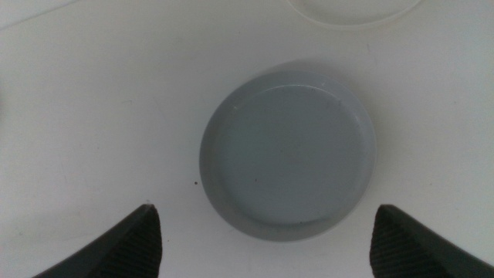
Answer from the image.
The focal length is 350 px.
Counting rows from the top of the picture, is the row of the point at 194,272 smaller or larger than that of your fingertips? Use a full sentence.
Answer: The row number is larger for the point at 194,272.
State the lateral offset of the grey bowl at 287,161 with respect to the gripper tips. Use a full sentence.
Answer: The arm's lateral step to align the jaws with the grey bowl at 287,161 is 3.6 centimetres to the right.
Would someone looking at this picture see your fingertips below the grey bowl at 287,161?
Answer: Yes.
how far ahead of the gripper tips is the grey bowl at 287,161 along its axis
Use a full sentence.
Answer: To be level with the grey bowl at 287,161, the gripper must still advance 24.5 centimetres.
